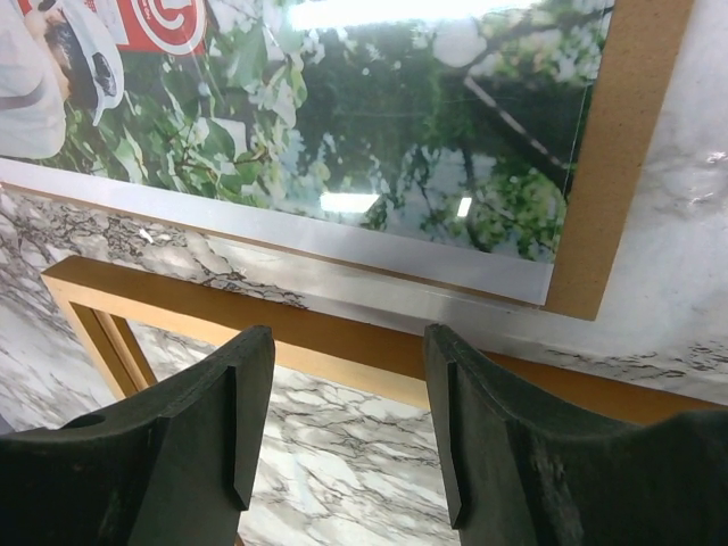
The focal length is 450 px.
Input: From the camera, how far is pixel <189, 209>? A rough figure will do.
Output: 0.18 m, roughly.
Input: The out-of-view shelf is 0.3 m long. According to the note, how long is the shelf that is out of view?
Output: The shelf is 0.3 m long.
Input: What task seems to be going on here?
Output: The gripper seems to be handling a frame next to a printed picture, possibly to put the picture and frame together.
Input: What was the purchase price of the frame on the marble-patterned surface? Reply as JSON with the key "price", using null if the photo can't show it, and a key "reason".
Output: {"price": null, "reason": "The photo doesn't show what the frame cost."}
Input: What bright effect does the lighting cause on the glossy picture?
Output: The light leaves bright white reflections on its glossy surface.
Input: distance the brown backing board at <620, 148> and pixel <323, 232>
A rough figure will do.
Output: Around 0.09 m, point to point.
Input: Depth reading at pixel <323, 232>? A rough figure will do.
Output: That's 0.15 m.
Input: how much further is pixel <370, 512> than the brown backing board at <620, 148> from the cam
A rough figure will do.
Output: The gap is 0.16 m.
